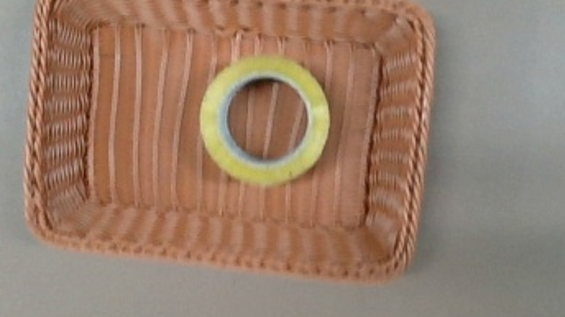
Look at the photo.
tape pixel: [265, 120]
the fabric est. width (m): can't see any fabric
